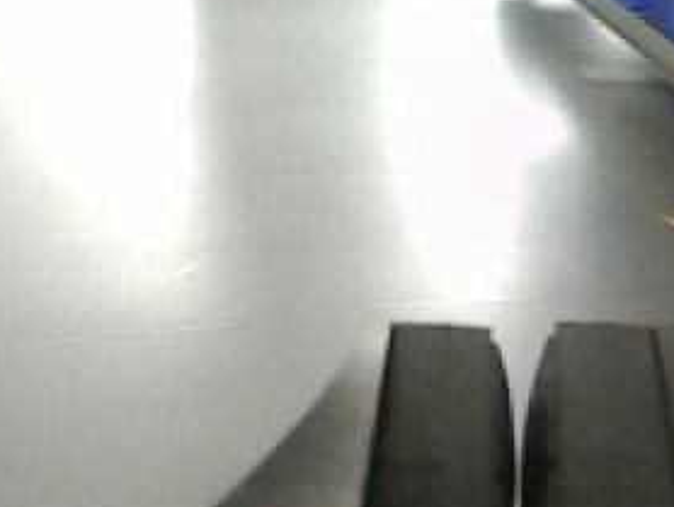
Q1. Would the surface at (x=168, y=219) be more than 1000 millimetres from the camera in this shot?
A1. yep

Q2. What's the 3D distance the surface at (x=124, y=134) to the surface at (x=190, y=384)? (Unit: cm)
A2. It comes to 103.1 centimetres.

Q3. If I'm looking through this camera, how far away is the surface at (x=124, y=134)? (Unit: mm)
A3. About 2721 millimetres.

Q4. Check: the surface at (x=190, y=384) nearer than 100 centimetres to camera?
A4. nope

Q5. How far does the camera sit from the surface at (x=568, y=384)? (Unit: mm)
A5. Looks like 101 millimetres.

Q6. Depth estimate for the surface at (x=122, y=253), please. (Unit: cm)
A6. 220.9 centimetres.

